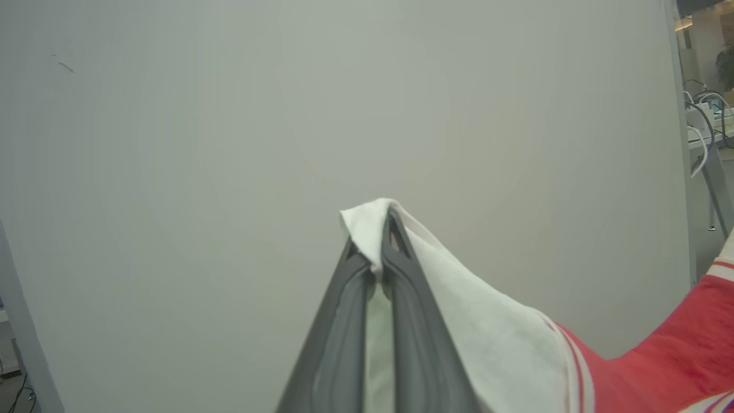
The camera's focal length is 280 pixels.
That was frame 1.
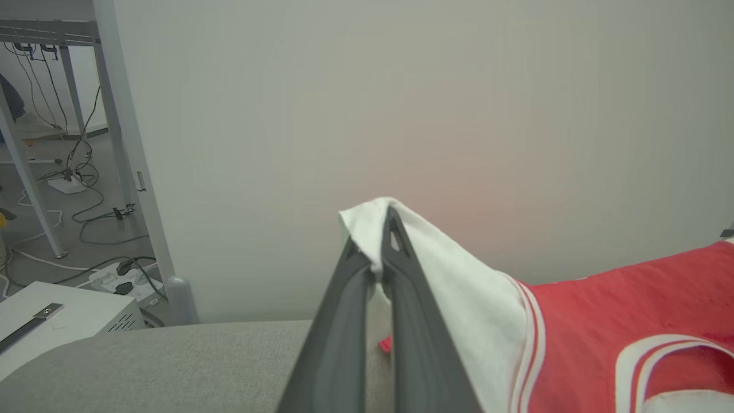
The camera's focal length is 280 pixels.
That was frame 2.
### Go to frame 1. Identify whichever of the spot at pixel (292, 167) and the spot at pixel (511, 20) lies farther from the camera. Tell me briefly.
Looks like the spot at pixel (511, 20).

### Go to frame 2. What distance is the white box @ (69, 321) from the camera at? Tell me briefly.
507 millimetres from the camera.

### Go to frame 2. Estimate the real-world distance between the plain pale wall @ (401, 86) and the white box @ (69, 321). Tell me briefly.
It's about 754 millimetres.

